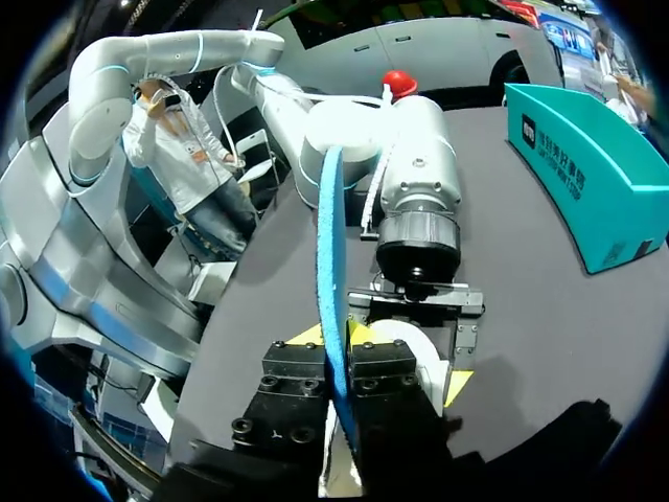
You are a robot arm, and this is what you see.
- For this image, determine the depth of the insole at [331, 261].
- 91 mm
- How far into the scene is the surface at [352, 235], counting from the camera?
- 362 mm
- So how far is the surface at [352, 235] from the surface at [331, 258]?
- 273 mm
